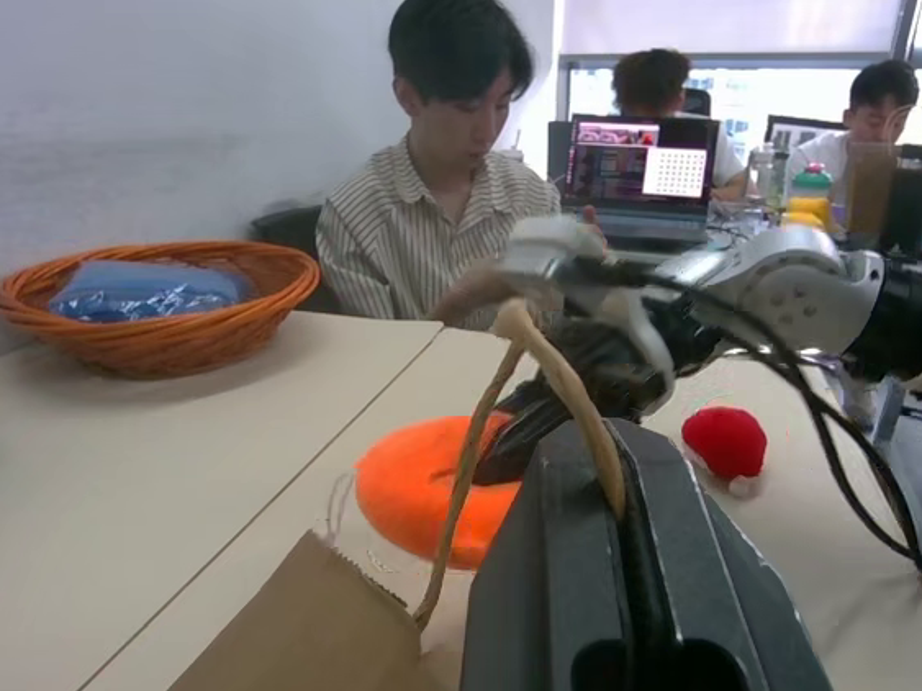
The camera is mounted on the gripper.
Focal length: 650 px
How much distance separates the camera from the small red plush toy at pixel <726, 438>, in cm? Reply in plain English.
From where the picture was taken, the small red plush toy at pixel <726, 438> is about 47cm away.

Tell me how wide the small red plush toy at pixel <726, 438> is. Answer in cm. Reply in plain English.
The true width of the small red plush toy at pixel <726, 438> is 6cm.

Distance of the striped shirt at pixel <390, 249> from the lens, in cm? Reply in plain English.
From the viewpoint of this photo, the striped shirt at pixel <390, 249> is 96cm away.

